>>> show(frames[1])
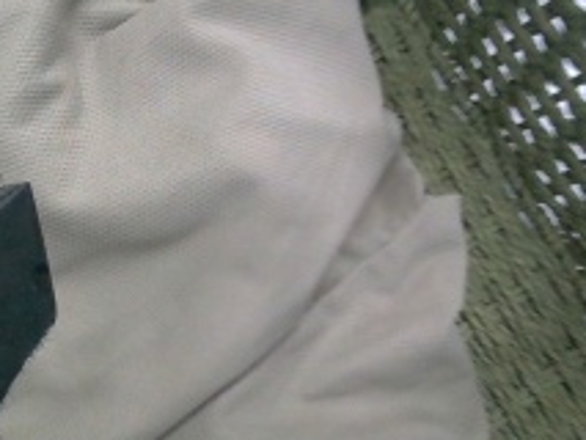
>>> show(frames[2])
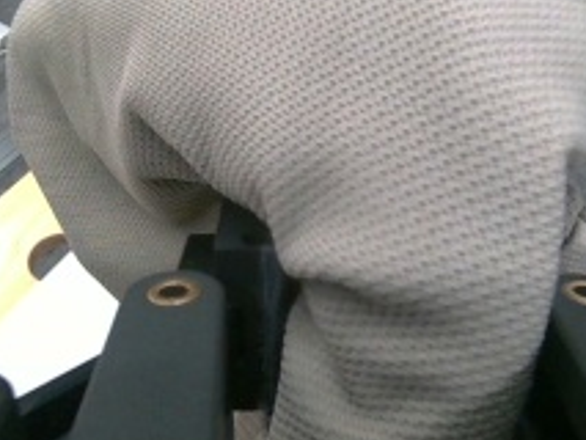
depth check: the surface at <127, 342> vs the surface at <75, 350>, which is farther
surface at <75, 350>
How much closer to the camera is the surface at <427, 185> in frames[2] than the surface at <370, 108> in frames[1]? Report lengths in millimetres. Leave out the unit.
96
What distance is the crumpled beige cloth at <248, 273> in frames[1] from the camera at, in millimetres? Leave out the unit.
135
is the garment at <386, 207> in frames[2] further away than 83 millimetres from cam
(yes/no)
no
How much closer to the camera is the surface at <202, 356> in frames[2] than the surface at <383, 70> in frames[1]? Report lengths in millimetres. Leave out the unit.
146
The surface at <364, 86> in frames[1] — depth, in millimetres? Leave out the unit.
163
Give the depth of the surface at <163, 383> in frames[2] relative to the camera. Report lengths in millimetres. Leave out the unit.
61
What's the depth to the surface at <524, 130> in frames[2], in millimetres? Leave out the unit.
64
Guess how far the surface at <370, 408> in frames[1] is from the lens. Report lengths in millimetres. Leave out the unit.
153
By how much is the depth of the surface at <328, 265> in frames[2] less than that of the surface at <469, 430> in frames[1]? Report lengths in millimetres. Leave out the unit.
93
